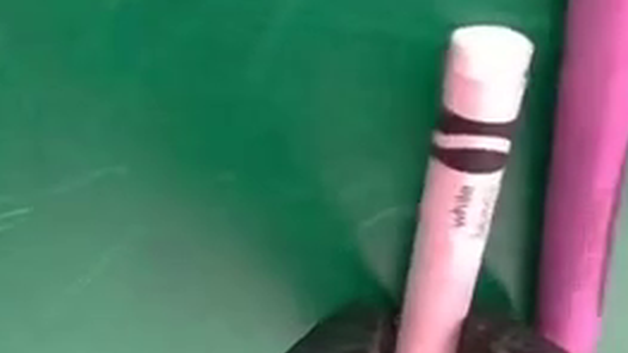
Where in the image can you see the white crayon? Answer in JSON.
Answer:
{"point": [445, 237]}
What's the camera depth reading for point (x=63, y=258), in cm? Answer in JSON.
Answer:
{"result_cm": 10.5}
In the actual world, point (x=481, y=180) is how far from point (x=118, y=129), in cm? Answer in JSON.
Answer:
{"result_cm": 4.5}
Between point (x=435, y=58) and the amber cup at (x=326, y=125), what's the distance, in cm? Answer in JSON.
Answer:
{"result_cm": null}
